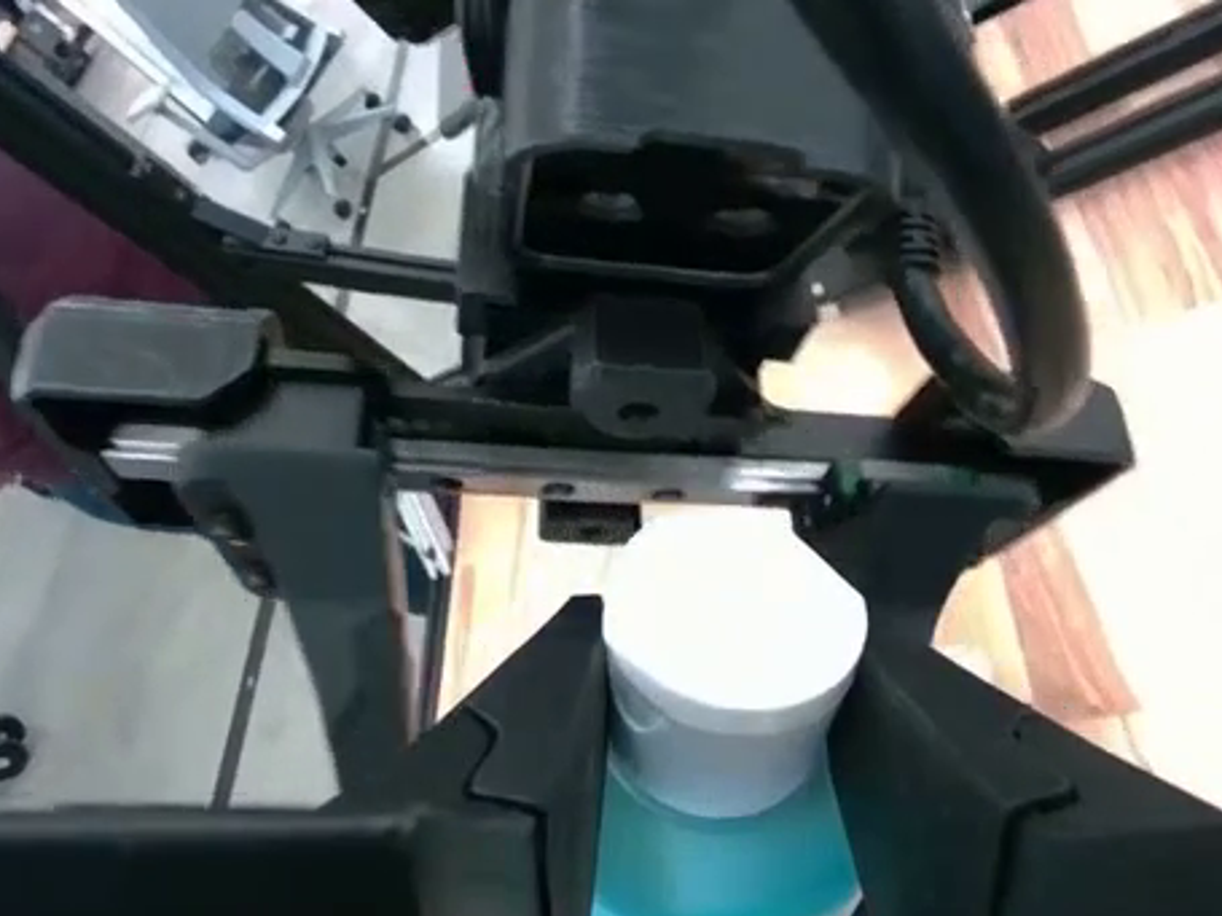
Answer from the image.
For the white cap seen at 731,613, the width is 2.5 cm.
